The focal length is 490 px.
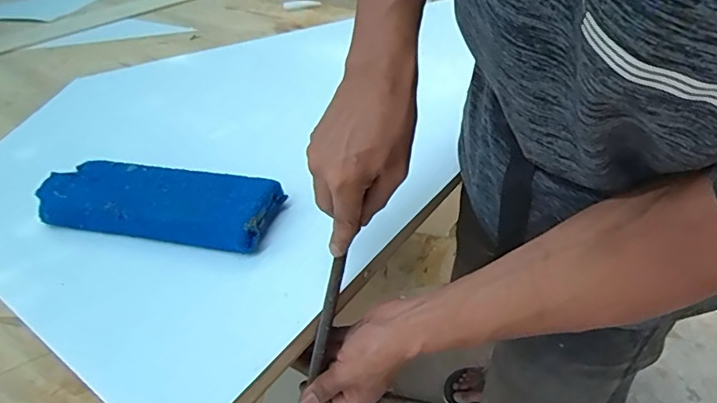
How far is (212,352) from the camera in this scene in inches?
16.69

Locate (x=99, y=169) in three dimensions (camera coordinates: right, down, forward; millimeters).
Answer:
(-305, -37, 574)

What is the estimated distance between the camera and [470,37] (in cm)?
32.9

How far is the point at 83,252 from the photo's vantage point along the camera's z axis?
0.51 meters

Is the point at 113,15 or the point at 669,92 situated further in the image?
the point at 113,15

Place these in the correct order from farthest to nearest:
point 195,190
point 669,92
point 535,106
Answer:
point 195,190 → point 535,106 → point 669,92

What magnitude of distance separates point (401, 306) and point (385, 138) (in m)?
0.16

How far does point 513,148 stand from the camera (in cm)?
42.3

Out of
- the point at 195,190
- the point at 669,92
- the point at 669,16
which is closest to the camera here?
the point at 669,16

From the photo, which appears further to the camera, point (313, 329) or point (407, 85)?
point (313, 329)

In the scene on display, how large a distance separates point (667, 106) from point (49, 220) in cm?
57.8

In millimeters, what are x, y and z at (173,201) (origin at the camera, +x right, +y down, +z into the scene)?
(-199, 0, 523)

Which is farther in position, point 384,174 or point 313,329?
point 313,329

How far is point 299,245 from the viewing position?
508 millimetres

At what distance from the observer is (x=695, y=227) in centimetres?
26.6

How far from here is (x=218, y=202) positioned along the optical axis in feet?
1.72

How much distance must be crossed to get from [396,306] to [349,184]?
13.5 cm

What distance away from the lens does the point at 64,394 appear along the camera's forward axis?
418 mm

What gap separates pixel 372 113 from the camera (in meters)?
0.37

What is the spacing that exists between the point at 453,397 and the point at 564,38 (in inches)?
41.80

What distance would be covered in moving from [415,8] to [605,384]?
0.40 meters

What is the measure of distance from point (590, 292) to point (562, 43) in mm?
158

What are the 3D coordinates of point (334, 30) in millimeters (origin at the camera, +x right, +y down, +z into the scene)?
(-52, -376, 1075)
